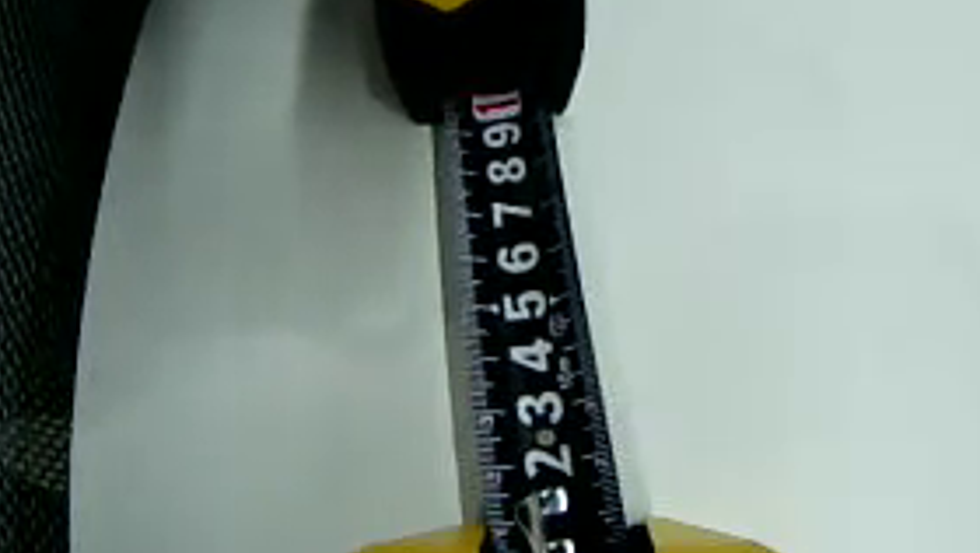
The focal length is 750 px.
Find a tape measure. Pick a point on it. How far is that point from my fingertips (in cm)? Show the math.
Where the fingertips would meet: pixel (565, 520), depth ≈ 12.5 cm
Tape measure: pixel (540, 484), depth ≈ 11.9 cm
Forward = object depth − fingertip depth = 11.9 − 12.5 = -0.6 cm
Right of the fingertips ≈ -0.5 cm
Down from the fingertips ≈ -1.0 cm
Straight-line distance = √(forward² + right² + down²) = √((-0.6)² + (-0.5)² + (-1.0)²) = 1.3 cm
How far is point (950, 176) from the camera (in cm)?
15.8
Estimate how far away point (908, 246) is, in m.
0.150
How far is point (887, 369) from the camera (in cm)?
13.7
